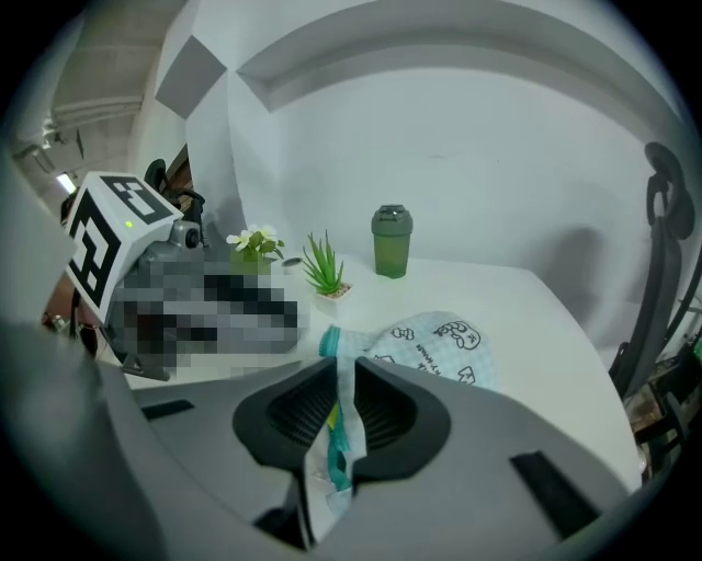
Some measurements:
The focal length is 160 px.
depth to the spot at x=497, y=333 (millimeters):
189
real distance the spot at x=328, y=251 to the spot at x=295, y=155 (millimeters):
515
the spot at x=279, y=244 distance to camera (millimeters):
370
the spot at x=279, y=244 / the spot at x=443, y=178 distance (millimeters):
475
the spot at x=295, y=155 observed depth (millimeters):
505
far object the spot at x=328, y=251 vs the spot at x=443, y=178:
spot at x=443, y=178
